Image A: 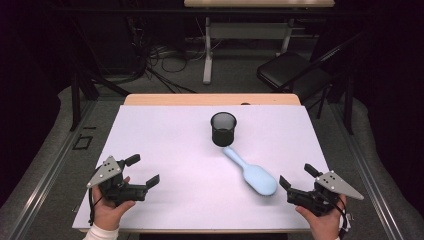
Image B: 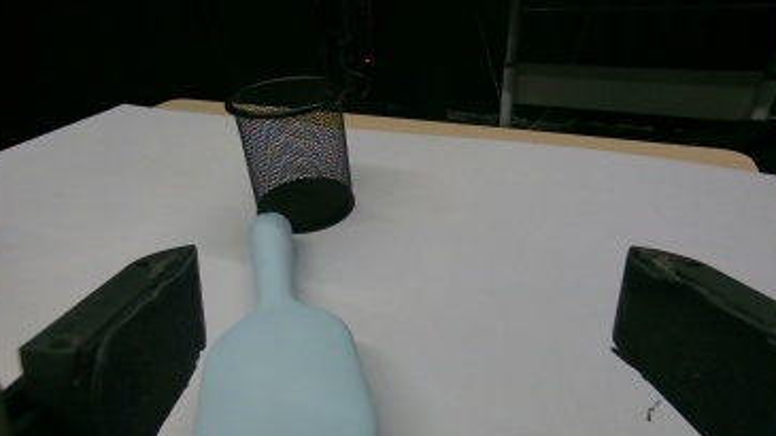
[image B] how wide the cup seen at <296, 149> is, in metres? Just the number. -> 0.072
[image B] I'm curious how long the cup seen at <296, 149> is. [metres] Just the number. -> 0.124
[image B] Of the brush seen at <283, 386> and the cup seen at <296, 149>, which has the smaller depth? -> brush
